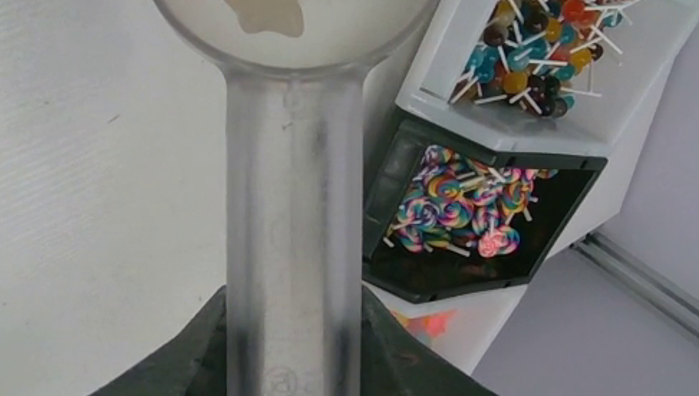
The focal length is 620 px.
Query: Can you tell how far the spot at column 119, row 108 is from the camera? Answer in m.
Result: 0.303
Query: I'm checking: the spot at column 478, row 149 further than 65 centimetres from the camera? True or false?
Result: false
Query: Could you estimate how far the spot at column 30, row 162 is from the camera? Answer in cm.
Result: 28.9
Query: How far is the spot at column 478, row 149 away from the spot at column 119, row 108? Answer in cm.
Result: 21.1
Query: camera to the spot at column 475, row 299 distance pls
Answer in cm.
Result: 47.5
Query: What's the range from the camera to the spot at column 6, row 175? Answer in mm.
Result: 285
